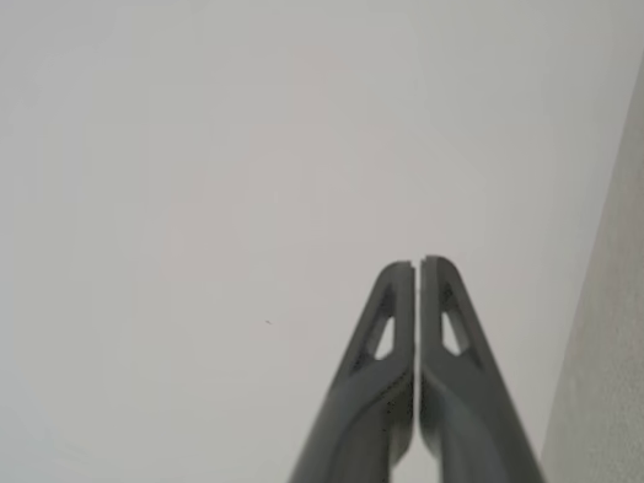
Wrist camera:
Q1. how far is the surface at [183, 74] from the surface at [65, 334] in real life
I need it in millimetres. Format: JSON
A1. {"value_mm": 350}

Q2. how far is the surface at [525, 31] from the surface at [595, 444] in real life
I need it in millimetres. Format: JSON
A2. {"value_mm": 349}

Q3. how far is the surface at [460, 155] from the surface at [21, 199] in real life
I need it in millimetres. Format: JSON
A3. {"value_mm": 447}

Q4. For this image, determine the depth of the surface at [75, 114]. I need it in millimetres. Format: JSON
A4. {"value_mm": 608}

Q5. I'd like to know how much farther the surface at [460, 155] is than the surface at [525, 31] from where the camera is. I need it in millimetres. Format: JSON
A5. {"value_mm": 83}

